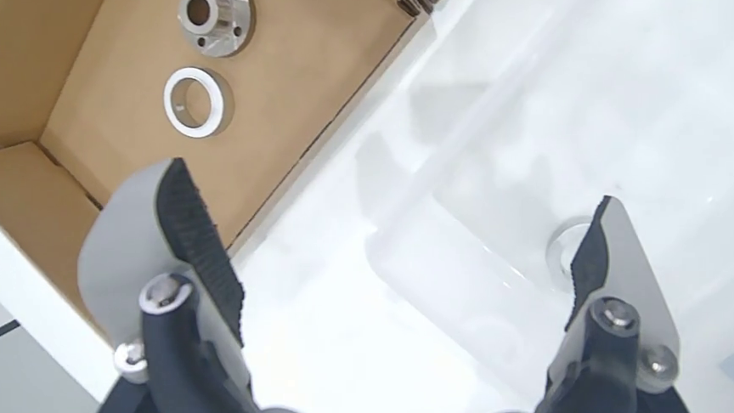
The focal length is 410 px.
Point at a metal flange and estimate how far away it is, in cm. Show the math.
Pixel: (213, 11)
Edges: (178, 14), (253, 14)
Size in pixels = 253 - 178 = 75 px
True size ≈ 4.8 cm
Distance = focal length · true size / size in pixels = 410 · 4.8 / 75 = 26.2 cm
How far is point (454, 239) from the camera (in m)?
0.272
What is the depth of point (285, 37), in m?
0.269
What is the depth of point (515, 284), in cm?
26.5
